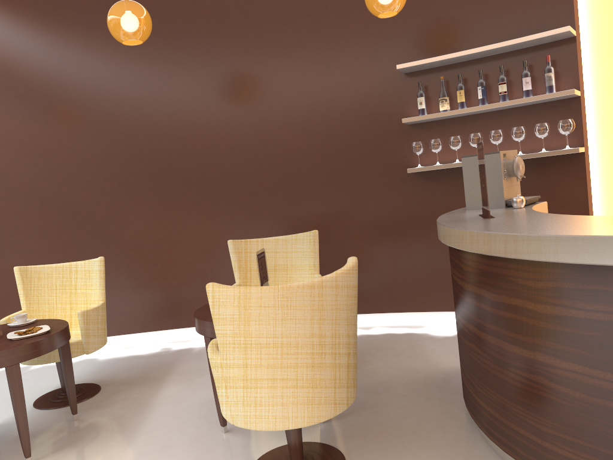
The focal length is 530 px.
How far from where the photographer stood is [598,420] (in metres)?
1.90

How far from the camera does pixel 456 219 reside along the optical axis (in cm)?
284

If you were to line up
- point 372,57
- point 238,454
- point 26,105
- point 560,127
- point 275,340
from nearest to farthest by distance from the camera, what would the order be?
point 275,340 < point 238,454 < point 560,127 < point 372,57 < point 26,105

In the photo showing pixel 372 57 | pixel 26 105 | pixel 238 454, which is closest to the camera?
pixel 238 454

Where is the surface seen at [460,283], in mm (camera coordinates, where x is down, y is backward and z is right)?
(265, -2657, 769)

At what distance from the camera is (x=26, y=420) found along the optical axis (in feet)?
9.80

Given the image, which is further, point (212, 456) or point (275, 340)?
point (212, 456)

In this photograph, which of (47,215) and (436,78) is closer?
(436,78)

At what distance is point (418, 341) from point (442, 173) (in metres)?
1.45

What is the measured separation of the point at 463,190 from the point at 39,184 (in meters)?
4.03

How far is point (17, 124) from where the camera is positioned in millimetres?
5166

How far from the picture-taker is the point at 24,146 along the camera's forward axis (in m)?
5.19

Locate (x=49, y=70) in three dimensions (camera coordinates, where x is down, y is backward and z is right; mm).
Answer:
(-1537, -5132, -2486)

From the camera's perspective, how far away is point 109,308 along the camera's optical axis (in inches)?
210

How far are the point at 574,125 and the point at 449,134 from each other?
0.98 meters

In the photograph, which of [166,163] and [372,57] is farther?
[166,163]

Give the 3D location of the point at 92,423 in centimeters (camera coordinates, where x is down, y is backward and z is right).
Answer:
(127, -347, -140)

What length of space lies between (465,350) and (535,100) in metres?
2.23

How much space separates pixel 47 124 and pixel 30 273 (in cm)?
171

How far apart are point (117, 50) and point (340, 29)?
215cm

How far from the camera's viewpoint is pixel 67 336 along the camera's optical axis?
3.32 m

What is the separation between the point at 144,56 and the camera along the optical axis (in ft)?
16.8

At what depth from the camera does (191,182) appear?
519 centimetres
